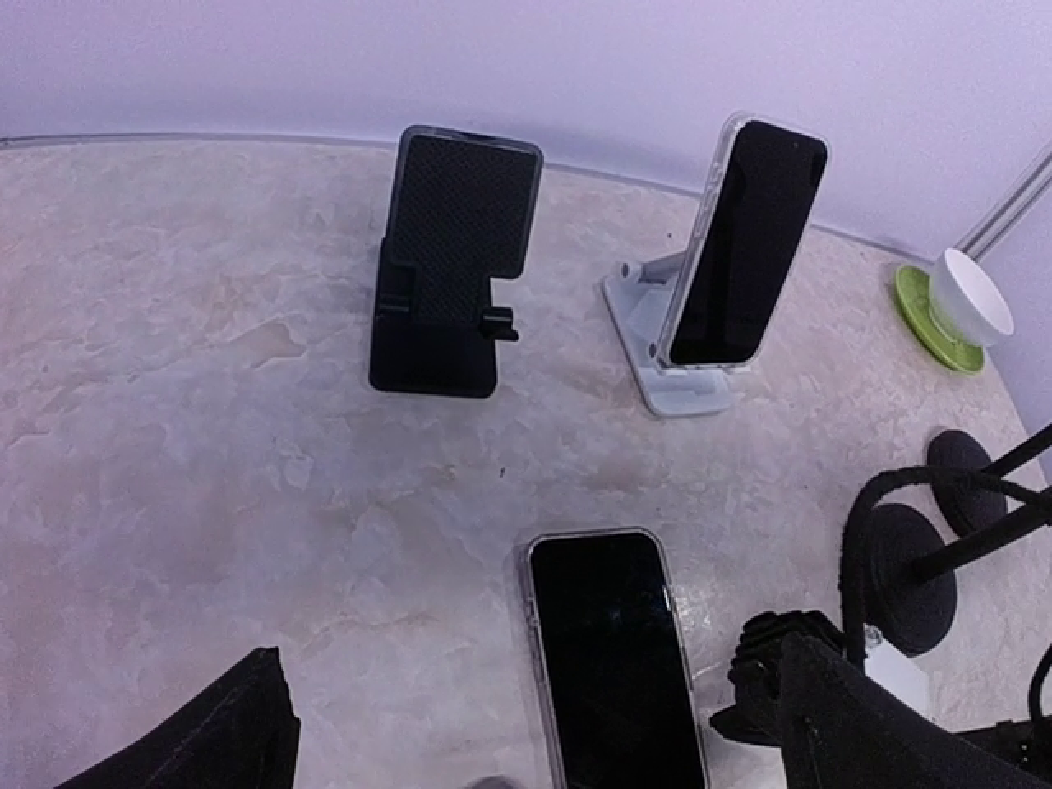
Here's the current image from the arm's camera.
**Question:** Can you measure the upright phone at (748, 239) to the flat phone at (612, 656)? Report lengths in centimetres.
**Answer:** Close to 22.4 centimetres.

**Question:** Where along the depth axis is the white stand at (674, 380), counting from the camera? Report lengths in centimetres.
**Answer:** Its depth is about 35.8 centimetres.

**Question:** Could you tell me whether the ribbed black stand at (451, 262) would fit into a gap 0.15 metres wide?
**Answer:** Yep

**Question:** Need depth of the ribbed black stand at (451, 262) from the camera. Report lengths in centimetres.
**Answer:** About 27.0 centimetres from the camera.

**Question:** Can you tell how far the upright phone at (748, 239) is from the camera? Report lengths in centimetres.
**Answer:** It's 28.9 centimetres away.

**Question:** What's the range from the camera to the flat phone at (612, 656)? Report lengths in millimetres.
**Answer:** 254 millimetres or so.

